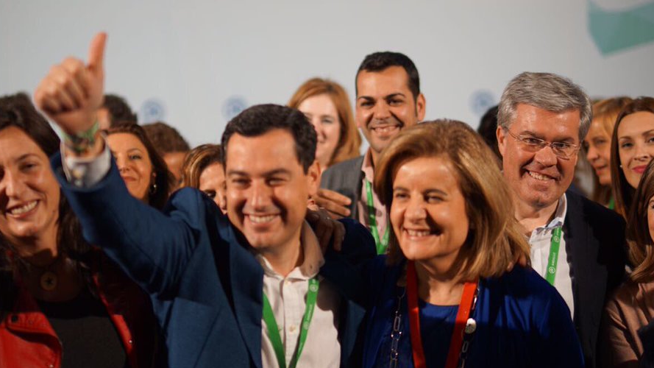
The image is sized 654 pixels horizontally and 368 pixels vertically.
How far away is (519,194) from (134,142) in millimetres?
1672

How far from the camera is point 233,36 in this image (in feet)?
21.0

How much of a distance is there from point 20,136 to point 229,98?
4057 mm

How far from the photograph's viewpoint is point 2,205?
7.69 feet

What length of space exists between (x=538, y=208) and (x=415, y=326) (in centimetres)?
101

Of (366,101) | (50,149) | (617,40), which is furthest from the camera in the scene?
(617,40)

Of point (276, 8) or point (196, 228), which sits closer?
point (196, 228)

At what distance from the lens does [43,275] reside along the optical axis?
96.6 inches

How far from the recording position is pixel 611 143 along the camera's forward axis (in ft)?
12.4

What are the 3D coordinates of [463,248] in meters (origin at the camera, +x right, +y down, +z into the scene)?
(0.41, 0.19, 2.58)

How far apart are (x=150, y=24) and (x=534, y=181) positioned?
157 inches

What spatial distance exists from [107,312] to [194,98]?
13.4ft

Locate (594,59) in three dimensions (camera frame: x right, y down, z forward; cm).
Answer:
(189, -88, 611)

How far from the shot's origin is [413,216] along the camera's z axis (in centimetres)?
246

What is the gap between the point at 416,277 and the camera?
8.62 ft

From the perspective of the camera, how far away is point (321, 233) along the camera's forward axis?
275cm

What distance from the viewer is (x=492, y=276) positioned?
101 inches

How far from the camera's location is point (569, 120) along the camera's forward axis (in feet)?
11.0

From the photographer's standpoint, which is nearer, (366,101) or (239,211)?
(239,211)

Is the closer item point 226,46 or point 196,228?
point 196,228

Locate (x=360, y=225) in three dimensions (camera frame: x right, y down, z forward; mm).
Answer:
(116, 146, 3006)

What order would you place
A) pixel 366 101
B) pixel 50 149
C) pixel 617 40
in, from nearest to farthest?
1. pixel 50 149
2. pixel 366 101
3. pixel 617 40

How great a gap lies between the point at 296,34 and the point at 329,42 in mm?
258
